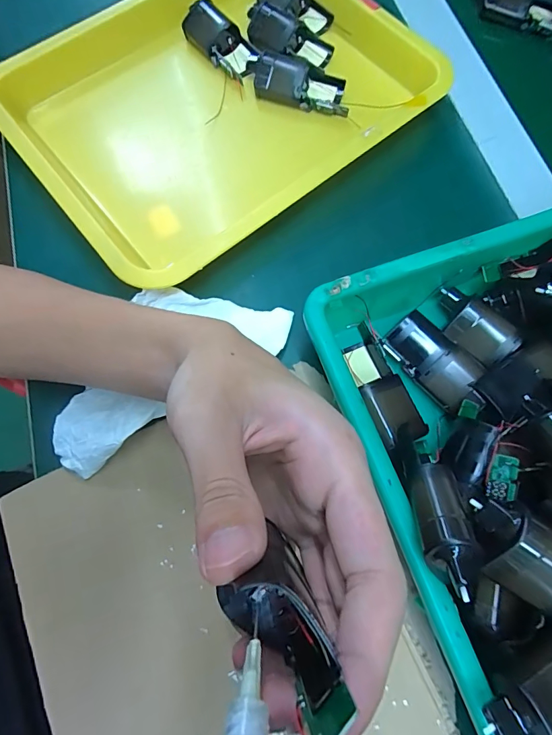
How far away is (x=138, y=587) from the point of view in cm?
25.6

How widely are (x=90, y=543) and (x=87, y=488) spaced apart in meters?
0.033

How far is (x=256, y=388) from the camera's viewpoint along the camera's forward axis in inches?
6.24

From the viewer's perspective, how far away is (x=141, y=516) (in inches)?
10.65

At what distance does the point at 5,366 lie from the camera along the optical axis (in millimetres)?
254

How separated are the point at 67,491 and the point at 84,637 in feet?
0.268

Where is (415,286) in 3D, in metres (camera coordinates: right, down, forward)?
(0.091, -0.054, 0.273)

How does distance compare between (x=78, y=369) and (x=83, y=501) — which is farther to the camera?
(x=83, y=501)

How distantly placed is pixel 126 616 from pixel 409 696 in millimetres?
165

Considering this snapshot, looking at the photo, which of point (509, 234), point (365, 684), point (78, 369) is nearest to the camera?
point (365, 684)

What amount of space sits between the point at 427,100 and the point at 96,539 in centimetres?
40.4

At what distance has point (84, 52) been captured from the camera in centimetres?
36.1

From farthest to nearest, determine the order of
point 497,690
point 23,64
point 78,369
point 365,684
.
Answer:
point 23,64
point 78,369
point 497,690
point 365,684

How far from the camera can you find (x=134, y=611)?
250 millimetres

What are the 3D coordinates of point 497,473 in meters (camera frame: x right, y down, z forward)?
(0.119, 0.056, 0.230)

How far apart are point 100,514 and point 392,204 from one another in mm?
324

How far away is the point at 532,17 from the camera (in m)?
0.400

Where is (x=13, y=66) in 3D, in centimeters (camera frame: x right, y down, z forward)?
(-22.0, -25.3, 33.8)

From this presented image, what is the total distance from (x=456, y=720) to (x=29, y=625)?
0.242 meters

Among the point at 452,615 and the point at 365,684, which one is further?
the point at 452,615

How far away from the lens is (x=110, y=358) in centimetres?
22.0

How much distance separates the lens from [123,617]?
248mm

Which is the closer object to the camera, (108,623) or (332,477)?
(332,477)
